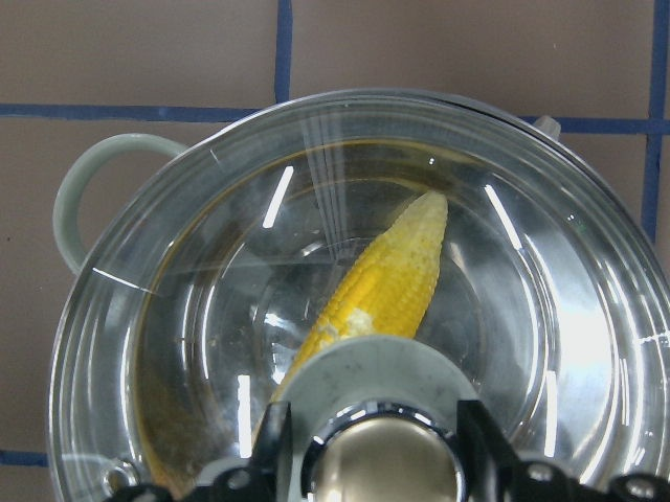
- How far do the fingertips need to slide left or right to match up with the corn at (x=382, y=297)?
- It comes to 9 millimetres to the right.
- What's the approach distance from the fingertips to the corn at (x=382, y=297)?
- Around 70 millimetres to go.
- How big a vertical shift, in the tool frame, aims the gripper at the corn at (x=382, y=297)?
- Should be 31 millimetres up.
